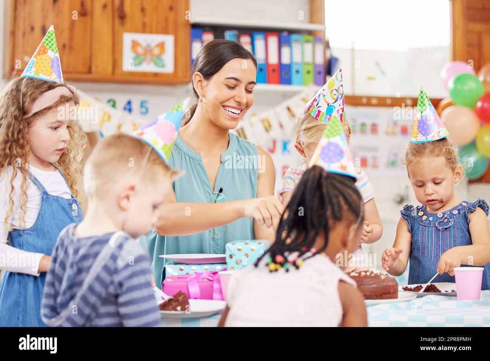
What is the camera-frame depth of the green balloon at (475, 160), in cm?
355.1
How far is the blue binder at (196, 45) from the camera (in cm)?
331.6
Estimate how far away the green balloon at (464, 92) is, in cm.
341.6
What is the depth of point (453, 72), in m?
3.613
